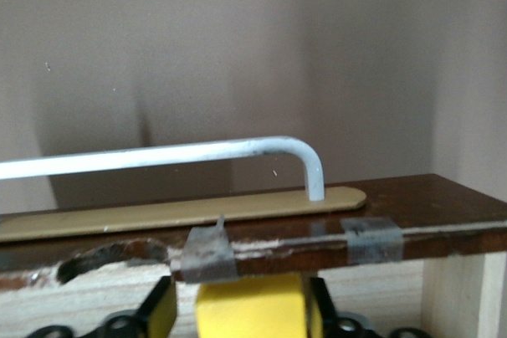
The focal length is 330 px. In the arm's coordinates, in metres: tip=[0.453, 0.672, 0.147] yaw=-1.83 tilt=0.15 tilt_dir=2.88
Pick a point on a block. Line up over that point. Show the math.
Block: pixel (249, 320)
Going straight down, the gripper lands at: (245, 293)
Offset right in the image ≈ 0.004 m
Offset up in the image ≈ -0.002 m
Image right, in the arm's axes = (cos(yaw), sin(yaw)) = (cos(-1.83), sin(-1.83)) = (-0.256, -0.967)
Image up, in the arm's axes = (-sin(yaw), cos(yaw)) = (0.967, -0.256)
Move = offset right * image right + offset up * image up = 0.004 * (-0.256, -0.967) + (-0.002) * (0.967, -0.256) = (-0.003, -0.003) m
Goal = tip + move = (0.453, 0.672) + (-0.003, -0.003) = (0.450, 0.669) m
Length of the move = sqrt((-0.003)^2 + (-0.003)^2) = 0.004 m
Already lined up (within 0.02 m)? 0.004 < 0.02, so yes
